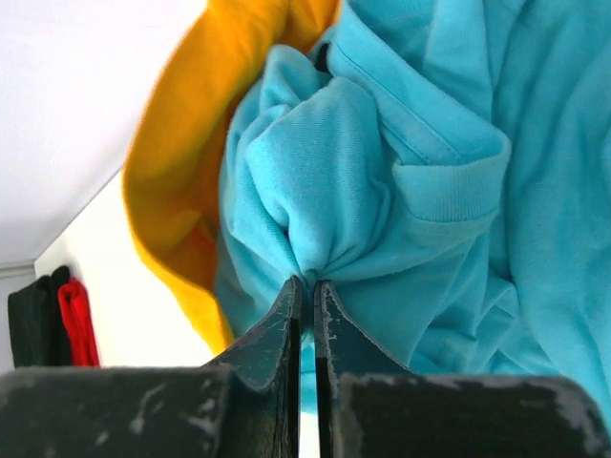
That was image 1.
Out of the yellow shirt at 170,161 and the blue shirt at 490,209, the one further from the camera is the yellow shirt.
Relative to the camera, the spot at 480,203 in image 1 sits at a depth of 13.8 cm.
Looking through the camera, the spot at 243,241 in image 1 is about 15.4 cm away.
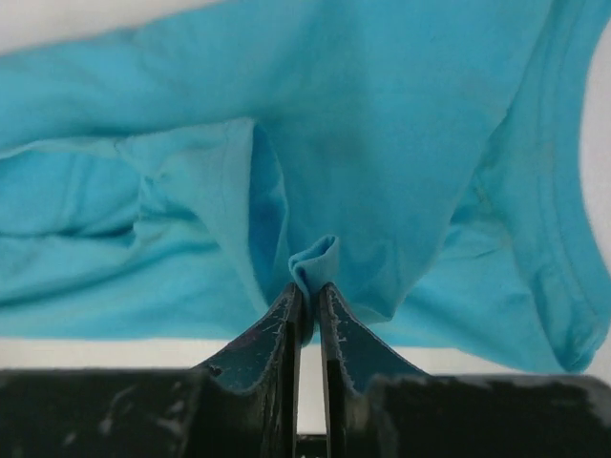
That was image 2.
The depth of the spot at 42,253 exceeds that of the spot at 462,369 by 4.9 cm.
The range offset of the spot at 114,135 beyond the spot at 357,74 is 4.1 cm.
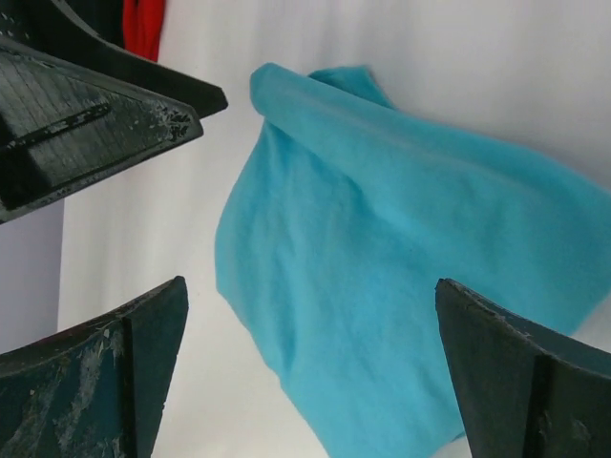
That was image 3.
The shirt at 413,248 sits 23.5 cm from the camera.
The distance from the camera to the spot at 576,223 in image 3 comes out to 18.4 cm.
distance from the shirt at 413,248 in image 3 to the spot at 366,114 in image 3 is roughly 8.5 cm
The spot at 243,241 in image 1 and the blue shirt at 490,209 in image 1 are 8.9 cm apart.
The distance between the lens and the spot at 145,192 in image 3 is 50.2 cm.
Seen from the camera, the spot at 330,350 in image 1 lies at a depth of 8.4 cm.
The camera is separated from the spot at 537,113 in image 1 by 14.8 cm.
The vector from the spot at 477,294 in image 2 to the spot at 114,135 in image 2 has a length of 23.7 cm.
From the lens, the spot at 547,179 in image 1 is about 14.8 cm away.
